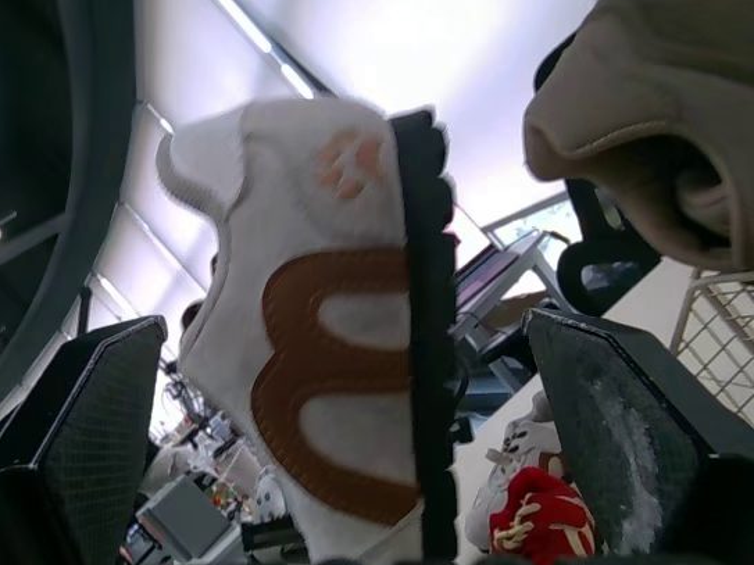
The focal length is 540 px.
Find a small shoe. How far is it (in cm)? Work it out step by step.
Pixel: (317, 343)
Edges: (181, 353), (450, 322)
Apparent span = √((450 - 181)² + (353 - 322)²) = 271 px
Actual span ≈ 6.3 cm
Depth = focal length · actual span / apparent span = 540 · 6.3 / 271 = 12.6 cm
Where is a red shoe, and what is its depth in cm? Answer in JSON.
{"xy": [546, 524], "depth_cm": 38.7}
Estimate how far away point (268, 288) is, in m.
0.130
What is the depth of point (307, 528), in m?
0.138
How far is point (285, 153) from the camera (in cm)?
13.0
